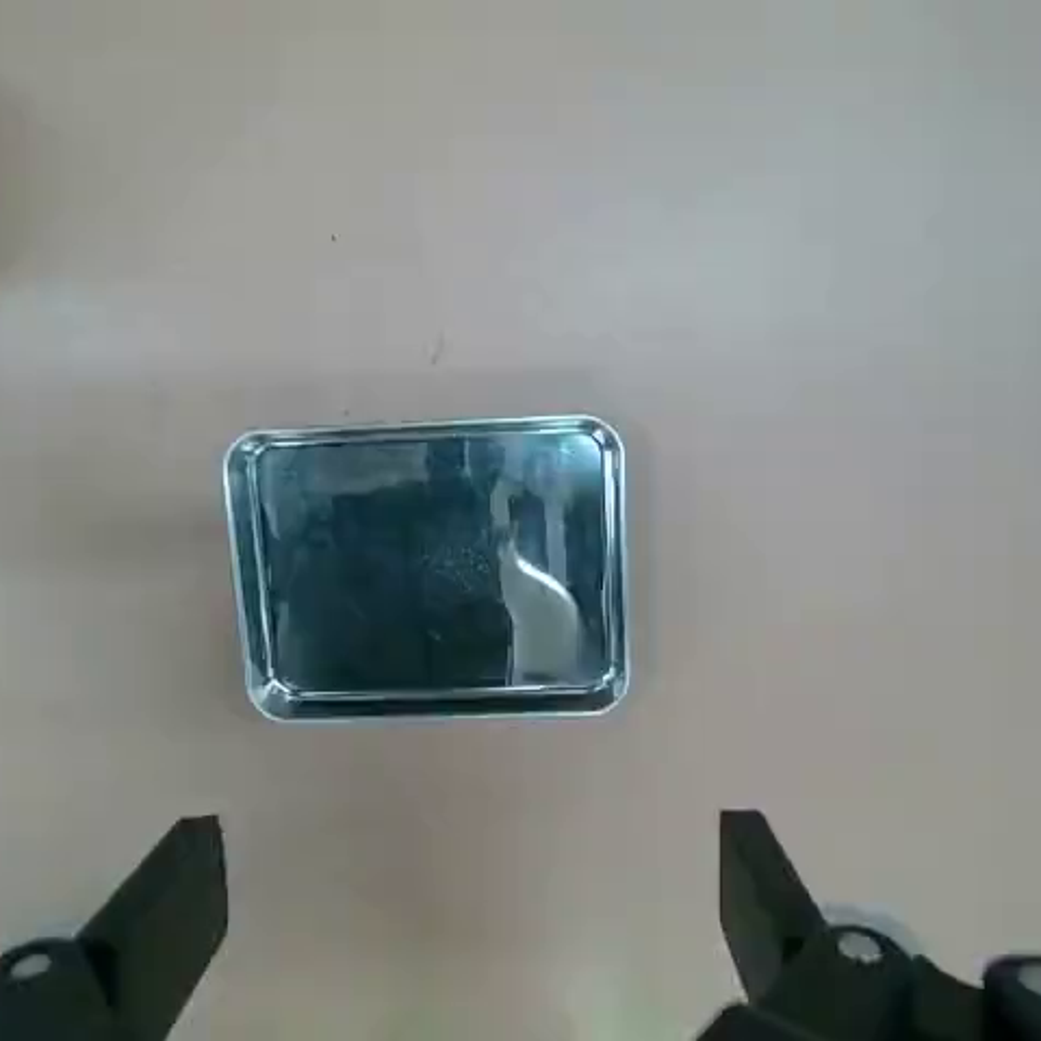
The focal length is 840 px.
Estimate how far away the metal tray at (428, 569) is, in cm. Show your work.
Actual size ≈ 26.8 cm
Opposite edges: (234, 573), (622, 564)
Size in the image = sqrt((622 - 234)^2 + (573 - 564)^2) = 388 px
Distance = focal length * actual size / size in the image = 840 * 26.8 / 388 = 58.0 cm
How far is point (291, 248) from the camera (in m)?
0.550
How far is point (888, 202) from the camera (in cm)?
52.7
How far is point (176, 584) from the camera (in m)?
0.593
